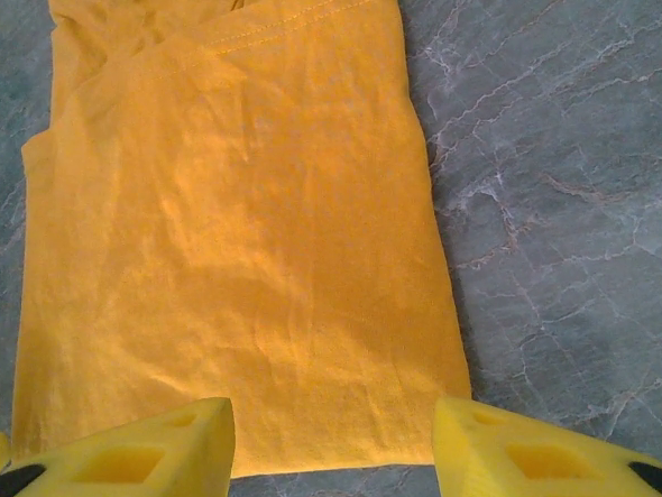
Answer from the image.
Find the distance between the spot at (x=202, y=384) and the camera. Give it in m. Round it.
Looking through the camera, the spot at (x=202, y=384) is about 0.20 m away.
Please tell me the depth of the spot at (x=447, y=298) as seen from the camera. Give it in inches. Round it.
The range from the camera to the spot at (x=447, y=298) is 7 in.
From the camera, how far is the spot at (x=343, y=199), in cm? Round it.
From where the picture was taken, the spot at (x=343, y=199) is about 19 cm away.
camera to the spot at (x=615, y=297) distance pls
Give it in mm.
The estimated depth of the spot at (x=615, y=297) from the camera is 150 mm.
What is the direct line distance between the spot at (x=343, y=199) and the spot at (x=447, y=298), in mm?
Taking depth into account, the spot at (x=343, y=199) and the spot at (x=447, y=298) are 62 mm apart.
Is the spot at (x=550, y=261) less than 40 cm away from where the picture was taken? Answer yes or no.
yes
